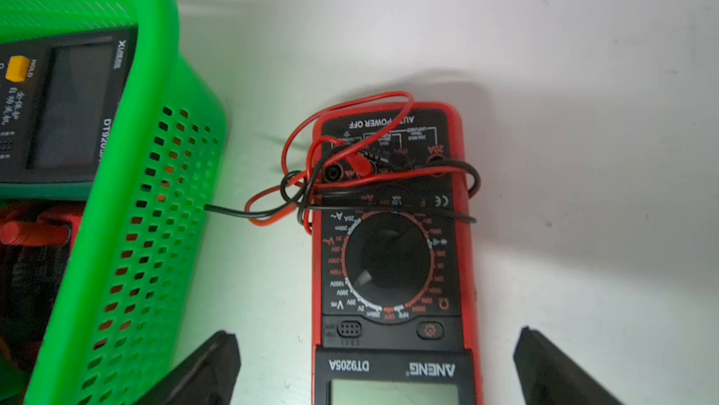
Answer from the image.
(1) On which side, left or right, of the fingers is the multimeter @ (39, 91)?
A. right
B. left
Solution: B. left
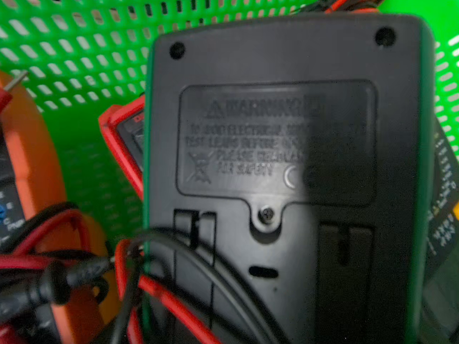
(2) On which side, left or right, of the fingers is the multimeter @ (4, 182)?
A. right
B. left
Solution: B. left
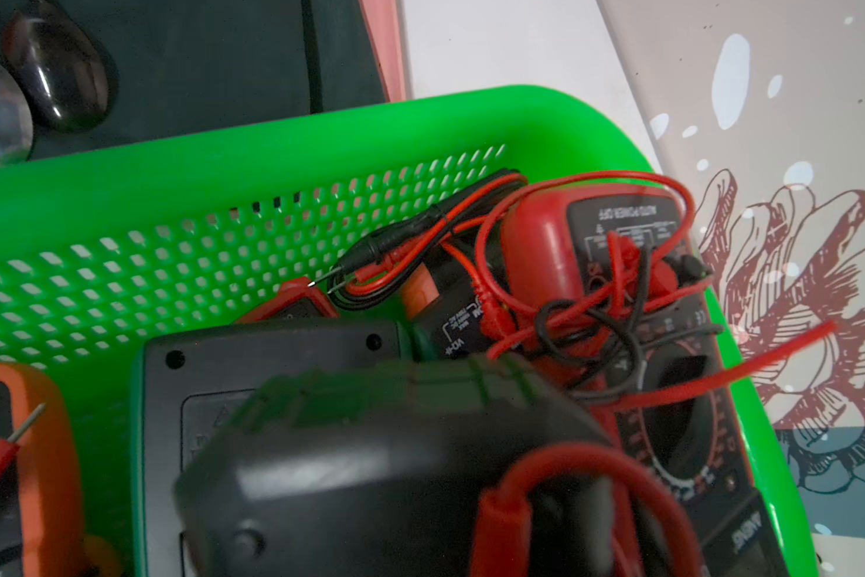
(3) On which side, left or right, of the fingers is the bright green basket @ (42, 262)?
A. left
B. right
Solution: A. left
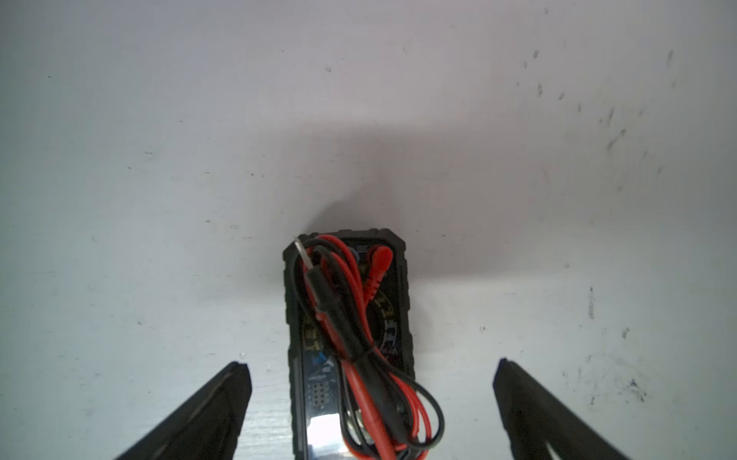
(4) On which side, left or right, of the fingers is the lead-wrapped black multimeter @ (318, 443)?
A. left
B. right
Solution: A. left
